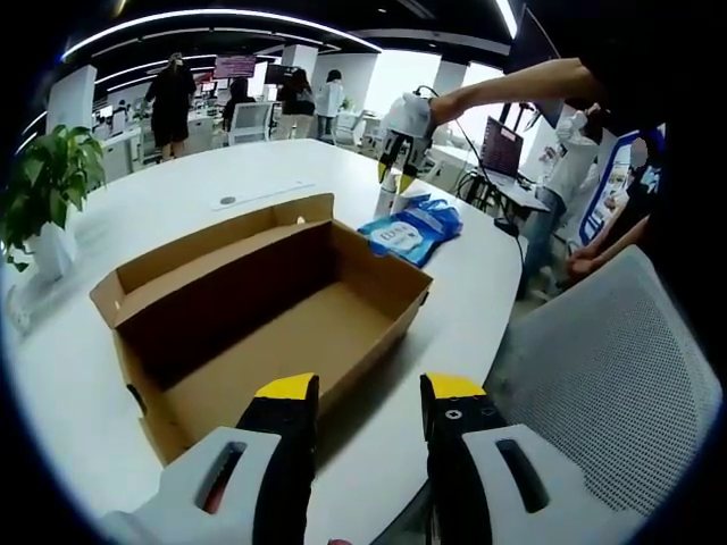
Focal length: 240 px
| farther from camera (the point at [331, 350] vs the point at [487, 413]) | point at [331, 350] |
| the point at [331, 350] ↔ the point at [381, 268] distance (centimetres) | 11 |
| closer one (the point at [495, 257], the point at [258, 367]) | point at [258, 367] |
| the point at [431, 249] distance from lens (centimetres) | 49 |
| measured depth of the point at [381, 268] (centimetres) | 29 |
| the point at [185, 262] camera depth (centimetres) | 28 |
